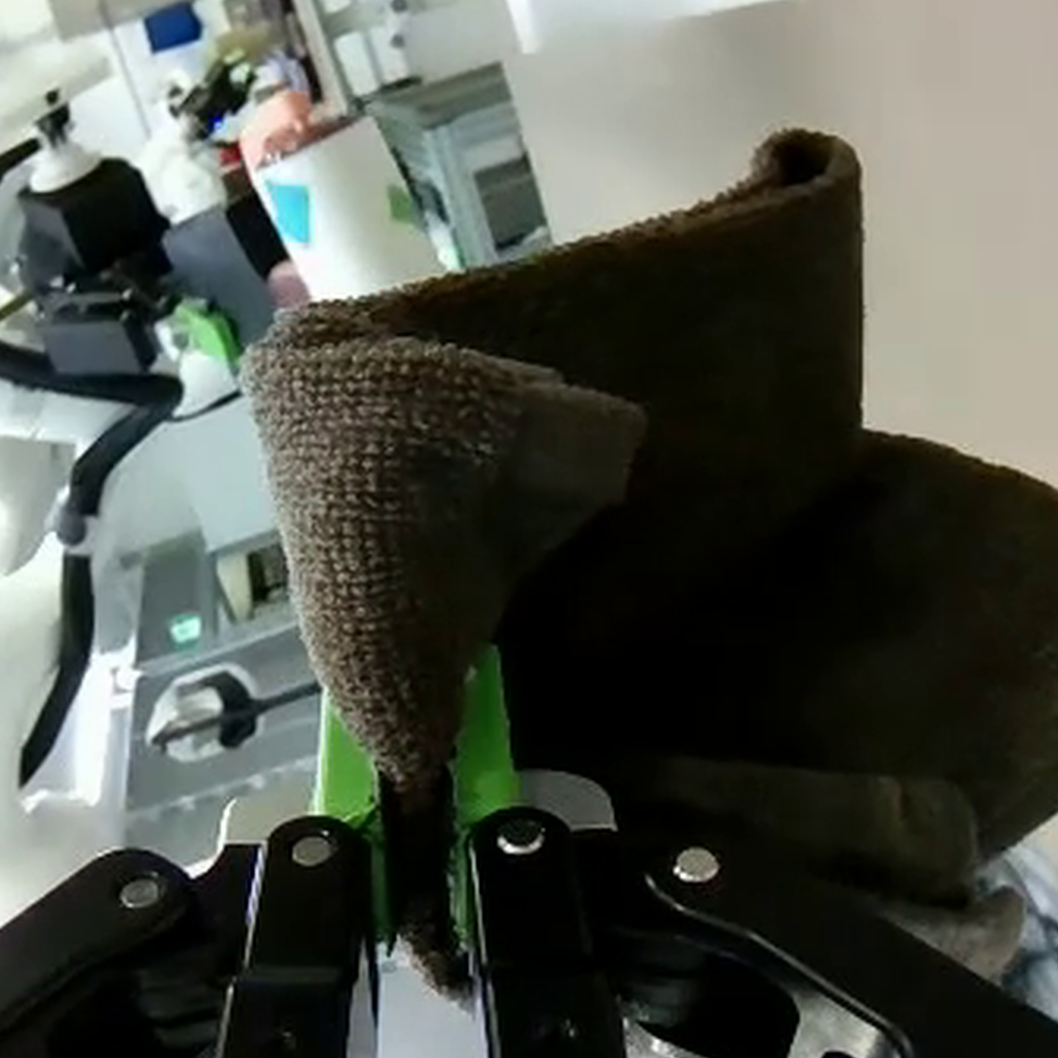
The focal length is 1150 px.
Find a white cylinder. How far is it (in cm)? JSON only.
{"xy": [341, 203], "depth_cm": 36.3}
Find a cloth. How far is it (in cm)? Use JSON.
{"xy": [829, 640], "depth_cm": 14.2}
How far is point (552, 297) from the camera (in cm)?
13.1
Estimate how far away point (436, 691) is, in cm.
11.7
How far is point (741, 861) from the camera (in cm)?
9.4
